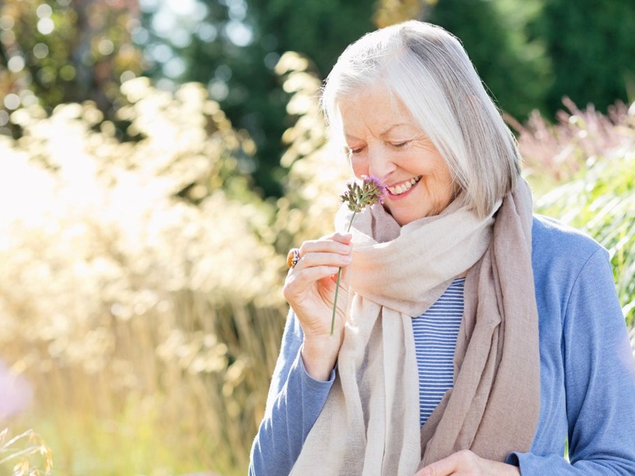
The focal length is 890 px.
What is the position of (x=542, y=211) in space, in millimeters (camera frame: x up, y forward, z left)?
(98, 3257, -815)

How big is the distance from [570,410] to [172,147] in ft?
10.5

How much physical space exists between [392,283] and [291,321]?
271mm

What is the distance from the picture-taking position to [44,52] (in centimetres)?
1310

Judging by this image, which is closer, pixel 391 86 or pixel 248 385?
pixel 391 86

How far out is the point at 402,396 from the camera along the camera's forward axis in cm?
173

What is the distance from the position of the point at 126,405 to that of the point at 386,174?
3138 mm

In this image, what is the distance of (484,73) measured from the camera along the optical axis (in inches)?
587

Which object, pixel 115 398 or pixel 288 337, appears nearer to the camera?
pixel 288 337

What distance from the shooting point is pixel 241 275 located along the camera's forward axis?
4301 mm

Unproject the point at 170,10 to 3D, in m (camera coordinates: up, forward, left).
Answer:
(4.20, 16.46, 2.72)

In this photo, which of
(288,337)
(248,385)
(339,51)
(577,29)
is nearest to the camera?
(288,337)

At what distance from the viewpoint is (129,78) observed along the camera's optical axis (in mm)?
11119

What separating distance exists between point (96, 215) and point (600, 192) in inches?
98.5

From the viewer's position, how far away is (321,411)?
179 cm

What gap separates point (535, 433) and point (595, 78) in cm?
1616

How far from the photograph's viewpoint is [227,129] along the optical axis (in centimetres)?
464

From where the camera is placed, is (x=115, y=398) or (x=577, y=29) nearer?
(x=115, y=398)

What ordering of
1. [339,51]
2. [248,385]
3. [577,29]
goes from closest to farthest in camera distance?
[248,385]
[339,51]
[577,29]

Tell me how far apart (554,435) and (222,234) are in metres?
3.04

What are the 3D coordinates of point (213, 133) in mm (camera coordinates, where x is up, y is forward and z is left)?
(613, 5214, 607)

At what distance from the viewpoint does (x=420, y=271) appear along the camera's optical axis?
1774mm

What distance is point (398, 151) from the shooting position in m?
1.76
